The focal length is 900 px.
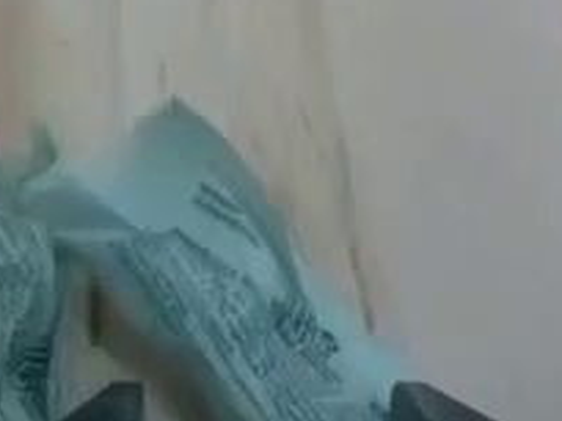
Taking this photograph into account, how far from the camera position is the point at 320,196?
0.13 metres

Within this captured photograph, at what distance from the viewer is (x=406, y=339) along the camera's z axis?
12.4cm

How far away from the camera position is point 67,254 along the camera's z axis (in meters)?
0.11

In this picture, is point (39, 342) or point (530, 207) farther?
point (530, 207)

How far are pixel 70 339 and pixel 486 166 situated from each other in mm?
67

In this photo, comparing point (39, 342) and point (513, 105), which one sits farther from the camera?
point (513, 105)

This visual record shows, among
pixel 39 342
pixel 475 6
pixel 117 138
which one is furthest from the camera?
pixel 475 6

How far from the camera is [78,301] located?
112mm

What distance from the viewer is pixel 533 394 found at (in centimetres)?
12.4

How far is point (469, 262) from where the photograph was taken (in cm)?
13.1

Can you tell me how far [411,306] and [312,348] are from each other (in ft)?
0.07

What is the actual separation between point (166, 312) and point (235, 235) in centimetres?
1.3

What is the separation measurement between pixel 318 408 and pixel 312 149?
1.64 inches

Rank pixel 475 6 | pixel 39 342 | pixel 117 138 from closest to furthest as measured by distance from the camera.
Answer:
1. pixel 39 342
2. pixel 117 138
3. pixel 475 6

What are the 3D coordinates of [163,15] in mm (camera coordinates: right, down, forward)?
(-18, -30, 139)

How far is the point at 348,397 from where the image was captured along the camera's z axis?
10.9cm

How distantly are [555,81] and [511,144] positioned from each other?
15 millimetres

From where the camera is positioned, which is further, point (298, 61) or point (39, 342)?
point (298, 61)

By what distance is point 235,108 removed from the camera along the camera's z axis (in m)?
0.13

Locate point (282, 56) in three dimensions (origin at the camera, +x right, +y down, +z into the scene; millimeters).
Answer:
(0, -23, 140)

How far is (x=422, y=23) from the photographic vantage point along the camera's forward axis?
148mm

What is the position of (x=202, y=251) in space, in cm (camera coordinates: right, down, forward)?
(-1.0, 0.5, 10.8)
